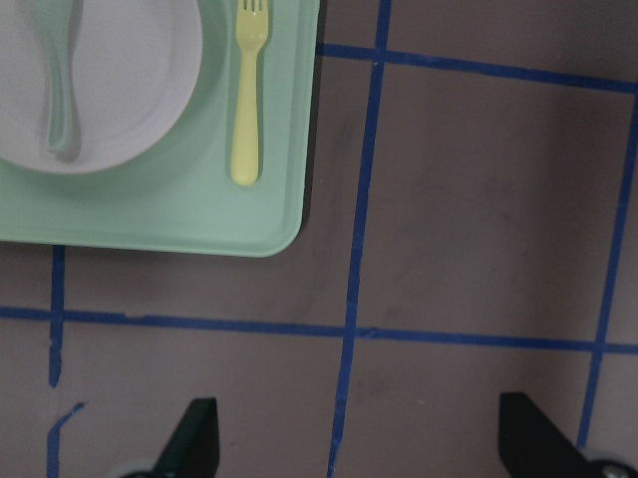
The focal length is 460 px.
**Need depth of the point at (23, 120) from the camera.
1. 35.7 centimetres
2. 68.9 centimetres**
1. 35.7 centimetres

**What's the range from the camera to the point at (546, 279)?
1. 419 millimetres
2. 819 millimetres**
1. 419 millimetres

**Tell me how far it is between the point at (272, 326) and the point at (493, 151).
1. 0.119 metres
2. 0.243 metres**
2. 0.243 metres

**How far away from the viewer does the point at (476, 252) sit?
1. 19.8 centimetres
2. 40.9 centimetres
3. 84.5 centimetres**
2. 40.9 centimetres

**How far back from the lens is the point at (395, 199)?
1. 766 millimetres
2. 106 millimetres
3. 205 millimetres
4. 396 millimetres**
4. 396 millimetres

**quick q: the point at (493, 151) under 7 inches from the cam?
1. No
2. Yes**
1. No

